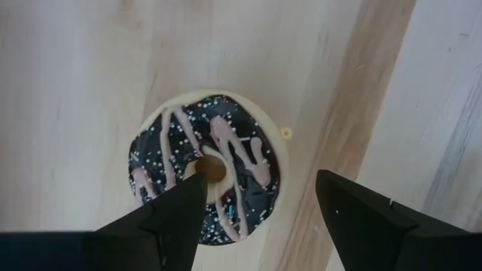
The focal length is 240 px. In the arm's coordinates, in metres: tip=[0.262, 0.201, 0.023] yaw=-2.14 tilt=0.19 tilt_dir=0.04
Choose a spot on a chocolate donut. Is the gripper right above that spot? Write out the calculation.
Chocolate donut: pixel (245, 172)
Where the gripper would land: (265, 178)
Error right in the image ≈ -0.009 m
Error up in the image ≈ 0.003 m
Image right, in the arm's axes = (cos(yaw), sin(yaw)) = (cos(-2.14), sin(-2.14)) = (-0.539, -0.842)
Image up, in the arm's axes = (-sin(yaw), cos(yaw)) = (0.842, -0.539)
Move = error right × image right + error up × image up = -0.009 × (-0.539, -0.842) + 0.003 × (0.842, -0.539) = (0.007, 0.006) m
New position = tip + move = (0.262, 0.201) + (0.007, 0.006) = (0.269, 0.207) m
Distance to move = √(0.007² + 0.006²) = 0.009 m
Lined up (within 0.02 m)? 0.009 < 0.02, so yes
